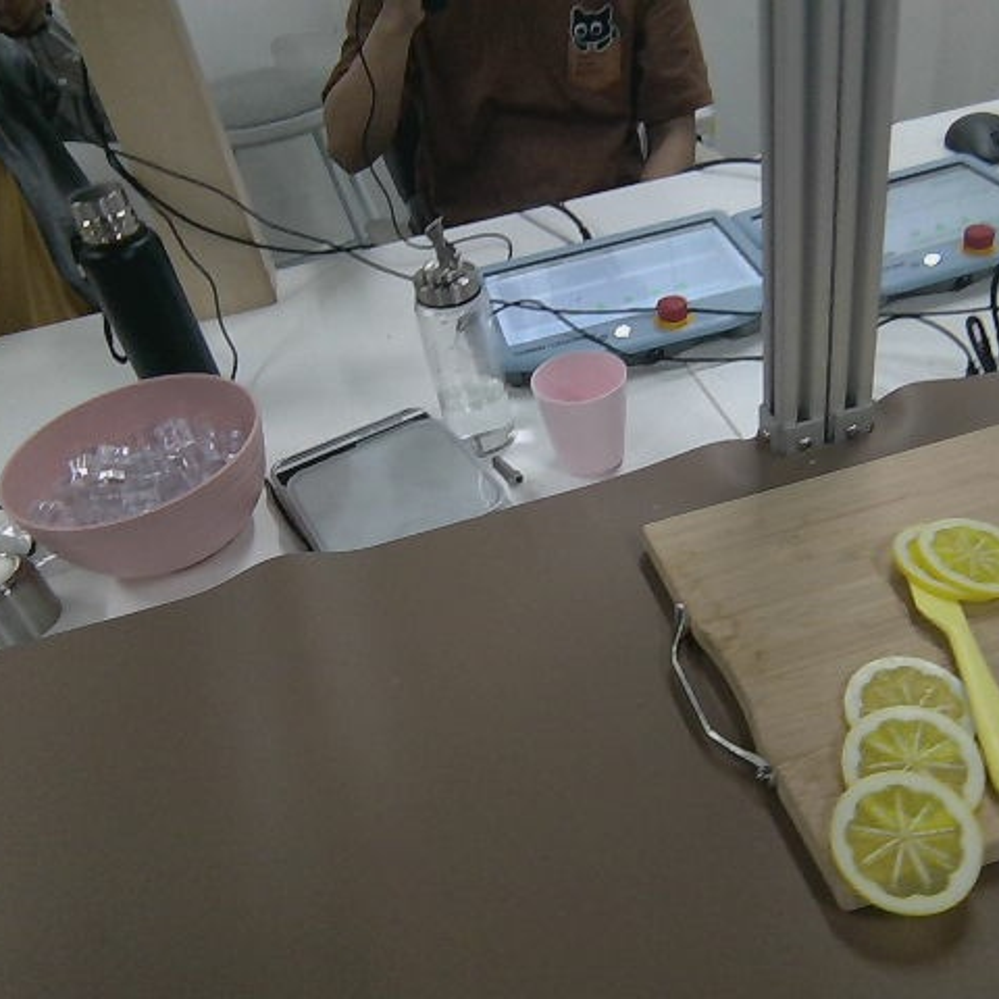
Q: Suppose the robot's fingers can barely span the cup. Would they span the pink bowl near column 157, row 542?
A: no
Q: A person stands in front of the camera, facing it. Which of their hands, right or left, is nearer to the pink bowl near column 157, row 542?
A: right
